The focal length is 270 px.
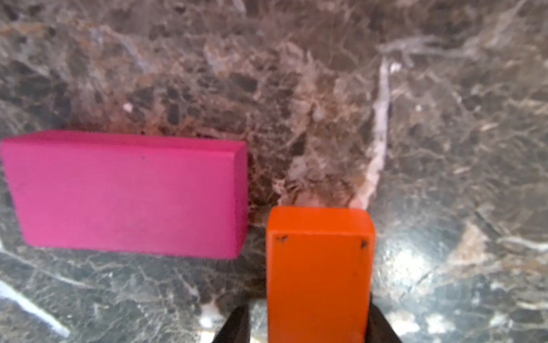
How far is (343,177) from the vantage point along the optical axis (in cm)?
8.0

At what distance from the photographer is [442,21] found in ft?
0.212

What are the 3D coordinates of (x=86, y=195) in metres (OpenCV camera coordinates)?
(-0.048, 0.006, 0.076)

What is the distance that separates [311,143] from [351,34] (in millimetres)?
29

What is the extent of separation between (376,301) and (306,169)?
51 millimetres

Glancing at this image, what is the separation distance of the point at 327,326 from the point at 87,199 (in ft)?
0.241

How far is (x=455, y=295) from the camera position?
0.283ft

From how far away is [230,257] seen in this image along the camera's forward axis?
0.248ft

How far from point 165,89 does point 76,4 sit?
0.098 feet

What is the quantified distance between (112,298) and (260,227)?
62mm

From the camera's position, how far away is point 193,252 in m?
0.077

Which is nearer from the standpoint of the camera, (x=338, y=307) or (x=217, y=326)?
(x=338, y=307)

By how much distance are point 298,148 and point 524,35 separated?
0.214 feet

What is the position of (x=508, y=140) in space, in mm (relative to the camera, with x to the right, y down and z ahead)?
(67, -8, 70)

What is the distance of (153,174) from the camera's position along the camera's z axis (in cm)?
7.2

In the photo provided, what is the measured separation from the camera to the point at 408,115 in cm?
7.2

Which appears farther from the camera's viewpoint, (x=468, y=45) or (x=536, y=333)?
(x=536, y=333)

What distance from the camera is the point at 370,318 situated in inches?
3.30

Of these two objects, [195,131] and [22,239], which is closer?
[195,131]

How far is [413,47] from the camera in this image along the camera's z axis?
0.221ft

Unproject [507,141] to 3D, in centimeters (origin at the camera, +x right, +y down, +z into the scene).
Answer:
(6.7, -0.8, 7.0)
